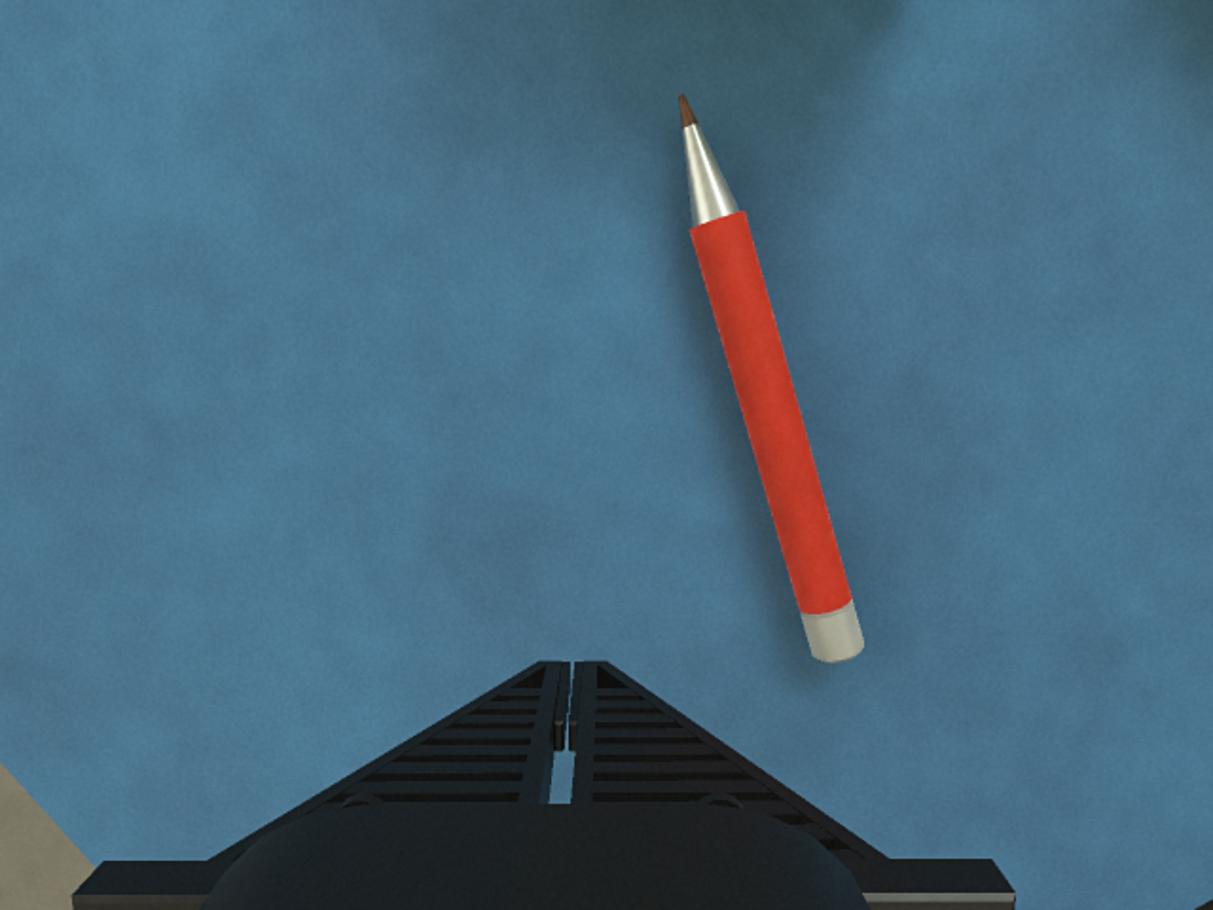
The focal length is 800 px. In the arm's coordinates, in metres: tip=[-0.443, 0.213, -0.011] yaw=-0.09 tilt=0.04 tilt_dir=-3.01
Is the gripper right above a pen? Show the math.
Pen: pixel (768, 402)
Going straight down, the gripper lands at: (585, 605)
Error right in the image: about 0.037 m
Error up in the image: about 0.045 m
Image right, in the arm's axes = (cos(yaw), sin(yaw)) = (cos(-0.09), sin(-0.09)) = (0.996, -0.090)
Image up, in the arm's axes = (-sin(yaw), cos(yaw)) = (0.090, 0.996)
Move = error right * image right + error up * image up = 0.037 * (0.996, -0.090) + 0.045 * (0.090, 0.996) = (0.041, 0.041) m
Target = tip + move = (-0.443, 0.213) + (0.041, 0.041) = (-0.402, 0.254) m
Length of the move = sqrt(0.041^2 + 0.041^2) = 0.058 m
Lined up (within 0.02 m)? 0.058 >= 0.02, so no
